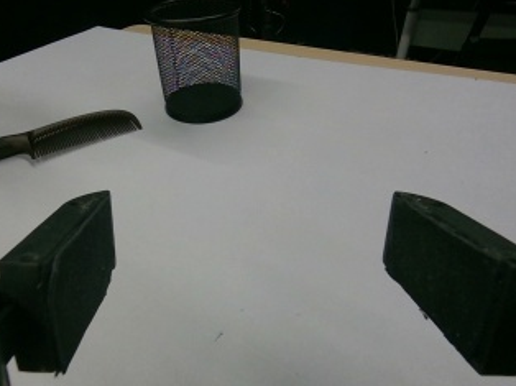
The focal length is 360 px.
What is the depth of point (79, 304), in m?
0.075
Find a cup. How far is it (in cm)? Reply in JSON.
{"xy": [196, 27], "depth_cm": 29.5}
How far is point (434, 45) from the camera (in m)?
1.456
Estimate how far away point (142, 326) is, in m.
0.193
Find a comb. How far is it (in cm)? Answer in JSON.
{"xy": [96, 127], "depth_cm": 35.5}
